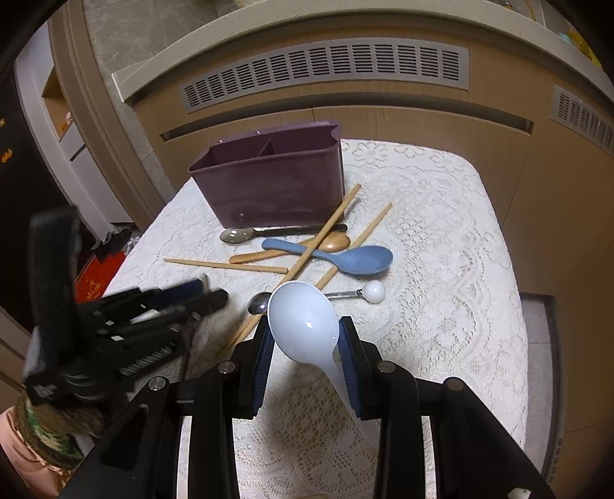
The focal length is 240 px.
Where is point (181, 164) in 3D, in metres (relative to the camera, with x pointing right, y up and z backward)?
(-0.361, 0.280, -0.577)

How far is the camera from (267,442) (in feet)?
0.49

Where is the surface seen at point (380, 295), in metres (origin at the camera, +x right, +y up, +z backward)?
(0.069, -0.032, -0.211)

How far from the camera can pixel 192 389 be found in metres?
0.07

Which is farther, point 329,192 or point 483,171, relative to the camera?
point 483,171

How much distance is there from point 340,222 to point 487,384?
245 mm

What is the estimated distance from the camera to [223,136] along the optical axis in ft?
1.57

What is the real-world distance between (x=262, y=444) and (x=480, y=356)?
203mm

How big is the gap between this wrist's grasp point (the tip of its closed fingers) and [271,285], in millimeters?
130

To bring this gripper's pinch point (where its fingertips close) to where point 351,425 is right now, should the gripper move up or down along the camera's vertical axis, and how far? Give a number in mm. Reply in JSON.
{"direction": "down", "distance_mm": 93}

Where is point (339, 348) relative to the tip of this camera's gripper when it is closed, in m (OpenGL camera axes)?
(0.014, -0.004, 0.026)

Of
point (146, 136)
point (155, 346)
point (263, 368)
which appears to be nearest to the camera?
point (263, 368)

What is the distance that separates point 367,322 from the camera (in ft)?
0.67

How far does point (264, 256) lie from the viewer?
27.7cm

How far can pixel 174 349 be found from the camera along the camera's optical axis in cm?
11.8

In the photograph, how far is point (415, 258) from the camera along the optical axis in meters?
0.24

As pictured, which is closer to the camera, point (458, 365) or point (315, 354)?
point (315, 354)

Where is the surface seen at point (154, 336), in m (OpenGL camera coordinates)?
(-0.086, -0.043, -0.110)

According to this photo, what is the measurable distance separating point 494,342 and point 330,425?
16.6 cm

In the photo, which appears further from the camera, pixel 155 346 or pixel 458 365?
pixel 458 365

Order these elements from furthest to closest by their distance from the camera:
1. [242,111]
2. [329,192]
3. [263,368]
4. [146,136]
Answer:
[146,136] → [242,111] → [329,192] → [263,368]

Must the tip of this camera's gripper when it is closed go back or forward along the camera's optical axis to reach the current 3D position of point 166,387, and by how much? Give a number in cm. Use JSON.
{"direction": "back", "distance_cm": 6.9}

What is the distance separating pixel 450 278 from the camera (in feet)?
0.70

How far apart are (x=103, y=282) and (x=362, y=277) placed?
1642mm

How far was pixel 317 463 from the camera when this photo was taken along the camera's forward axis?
0.13m

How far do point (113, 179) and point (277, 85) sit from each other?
55.1 cm
